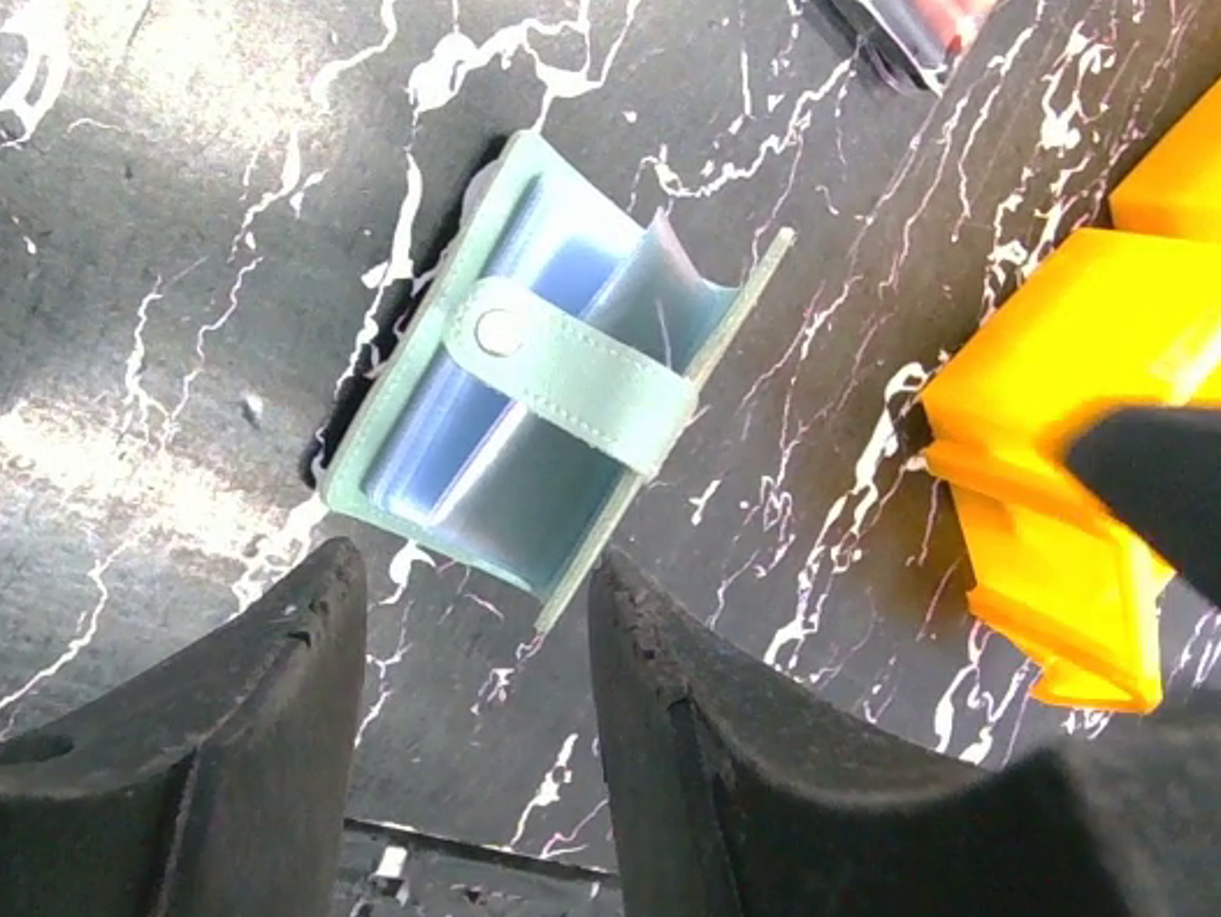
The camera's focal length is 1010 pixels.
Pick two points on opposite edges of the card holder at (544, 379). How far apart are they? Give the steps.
Real size ≈ 10.2 cm
Edges: (440, 550), (630, 220)
Size in pixels = √((630 - 440)² + (550 - 220)²) = 381 px
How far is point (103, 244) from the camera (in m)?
0.21
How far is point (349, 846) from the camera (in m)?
0.30
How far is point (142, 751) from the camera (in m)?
0.07
